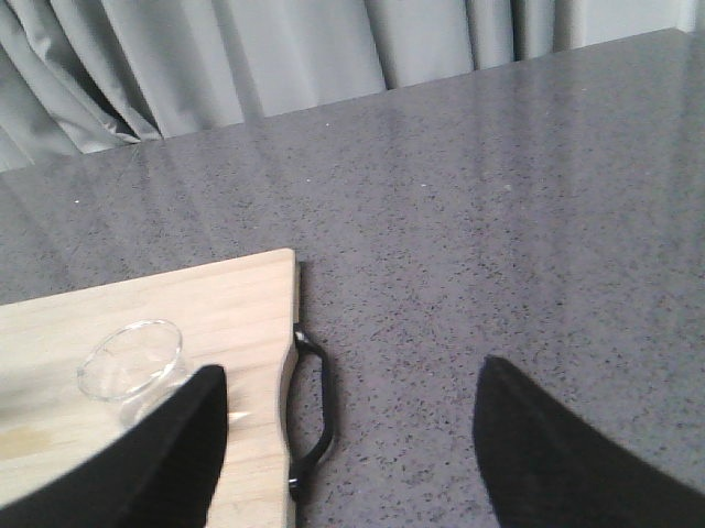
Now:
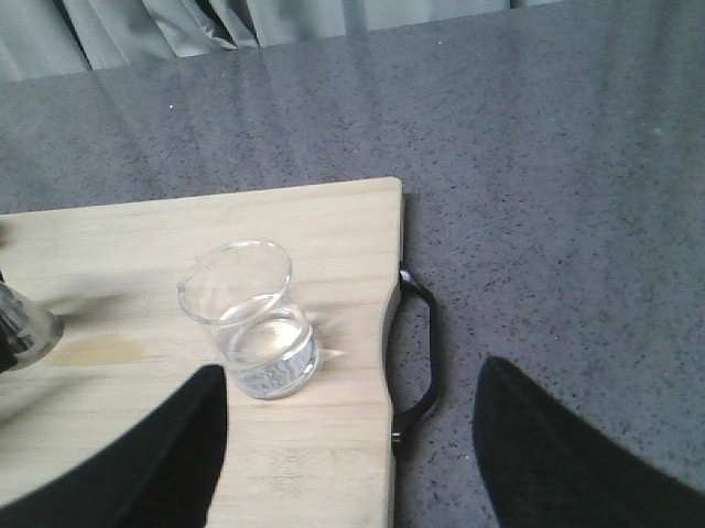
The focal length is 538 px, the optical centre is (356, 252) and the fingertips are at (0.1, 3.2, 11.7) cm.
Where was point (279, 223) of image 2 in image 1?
[182, 302]
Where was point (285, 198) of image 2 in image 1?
[188, 278]
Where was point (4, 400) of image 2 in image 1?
out of view
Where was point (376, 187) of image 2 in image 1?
[270, 259]
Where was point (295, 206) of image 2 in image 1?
[197, 284]
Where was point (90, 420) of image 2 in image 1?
out of view
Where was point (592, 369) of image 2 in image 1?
[460, 397]
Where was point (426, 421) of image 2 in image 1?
[322, 465]
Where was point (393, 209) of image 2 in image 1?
[287, 277]
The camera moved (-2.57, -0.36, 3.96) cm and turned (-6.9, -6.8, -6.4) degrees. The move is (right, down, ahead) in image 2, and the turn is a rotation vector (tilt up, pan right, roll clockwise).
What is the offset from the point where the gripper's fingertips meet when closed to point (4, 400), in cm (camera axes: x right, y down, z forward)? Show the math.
Same point in image 1: out of view, so can't triangulate
Depth by eye ≈ 28.1 cm
Right of the camera ≈ -18.2 cm
Down from the camera ≈ 7.7 cm
From the fingertips = (right, down, depth) − fingertips = (-18.2, 7.7, 28.1) − (0.1, 3.2, 11.7) = (-18.3, 4.5, 16.4) cm
Between the fingers? no
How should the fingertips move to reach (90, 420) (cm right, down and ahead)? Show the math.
Same point in image 1: out of view, so can't triangulate
Depth by eye ≈ 26.1 cm
Right of the camera ≈ -12.7 cm
Down from the camera ≈ 8.1 cm
From the fingertips = (right, down, depth) − fingertips = (-12.7, 8.1, 26.1) − (0.1, 3.2, 11.7) = (-12.8, 4.9, 14.4) cm
Between the fingers? no
